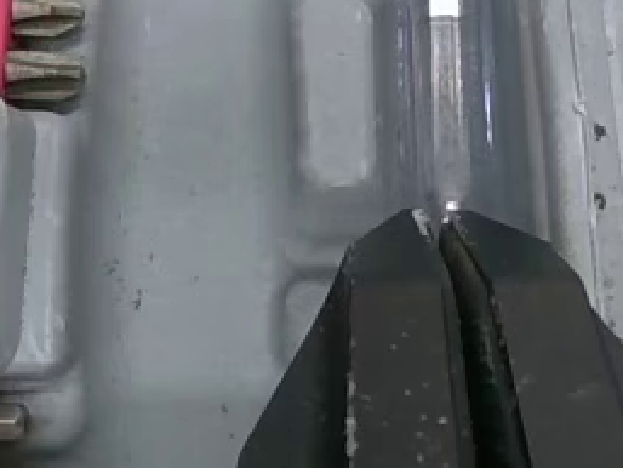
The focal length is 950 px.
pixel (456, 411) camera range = 0.065 meters
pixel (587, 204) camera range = 0.100 meters
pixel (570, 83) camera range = 0.103 meters
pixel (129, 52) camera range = 0.118 meters
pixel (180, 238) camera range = 0.113 meters
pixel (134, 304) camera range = 0.111 meters
